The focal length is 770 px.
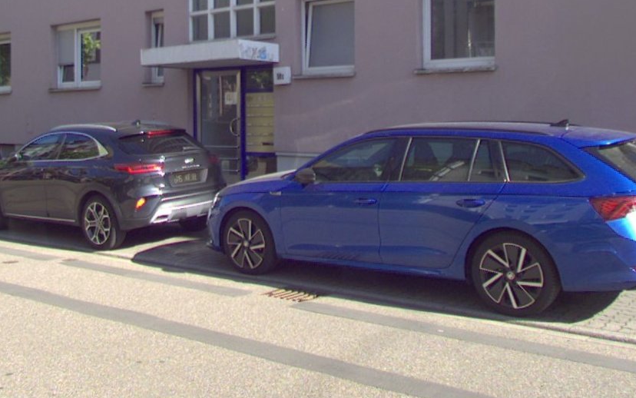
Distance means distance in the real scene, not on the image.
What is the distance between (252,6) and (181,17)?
165 cm

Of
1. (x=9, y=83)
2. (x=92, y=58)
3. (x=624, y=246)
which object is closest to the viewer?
(x=624, y=246)

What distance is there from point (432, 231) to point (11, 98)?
1383cm

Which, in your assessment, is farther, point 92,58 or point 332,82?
point 92,58

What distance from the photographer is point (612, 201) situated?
5.90m

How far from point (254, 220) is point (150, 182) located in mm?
1778

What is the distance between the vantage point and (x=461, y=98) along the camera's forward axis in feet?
36.3

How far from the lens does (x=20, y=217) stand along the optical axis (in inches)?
400

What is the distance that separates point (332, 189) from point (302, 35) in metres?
6.13

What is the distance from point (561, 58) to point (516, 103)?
0.80m

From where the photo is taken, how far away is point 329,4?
12.6 m

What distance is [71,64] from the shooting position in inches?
643

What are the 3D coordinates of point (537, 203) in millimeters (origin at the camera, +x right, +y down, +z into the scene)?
(1641, 14, 6117)

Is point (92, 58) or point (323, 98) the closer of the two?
point (323, 98)

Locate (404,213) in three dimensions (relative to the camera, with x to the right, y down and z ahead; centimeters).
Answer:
(72, 11, 672)

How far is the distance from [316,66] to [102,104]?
208 inches

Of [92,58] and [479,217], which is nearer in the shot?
[479,217]

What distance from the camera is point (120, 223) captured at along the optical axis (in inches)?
353

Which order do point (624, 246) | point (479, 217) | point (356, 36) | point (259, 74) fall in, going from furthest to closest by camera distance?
point (259, 74), point (356, 36), point (479, 217), point (624, 246)

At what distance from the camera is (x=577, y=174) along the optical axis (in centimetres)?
603

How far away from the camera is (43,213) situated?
980 centimetres

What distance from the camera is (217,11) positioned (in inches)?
536

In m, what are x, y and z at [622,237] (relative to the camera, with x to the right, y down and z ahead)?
(2.14, 0.24, 5.85)
